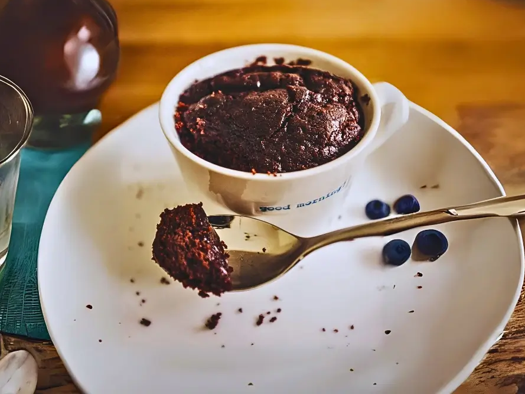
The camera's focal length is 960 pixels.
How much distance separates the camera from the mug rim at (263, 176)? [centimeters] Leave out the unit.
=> 39.5
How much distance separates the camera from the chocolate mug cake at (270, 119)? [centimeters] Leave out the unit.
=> 41.7
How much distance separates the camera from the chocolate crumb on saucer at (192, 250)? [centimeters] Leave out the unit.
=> 40.4
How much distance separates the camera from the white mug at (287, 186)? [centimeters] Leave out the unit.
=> 39.9
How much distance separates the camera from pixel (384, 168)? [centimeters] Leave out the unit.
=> 45.8
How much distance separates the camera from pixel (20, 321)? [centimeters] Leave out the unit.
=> 39.5
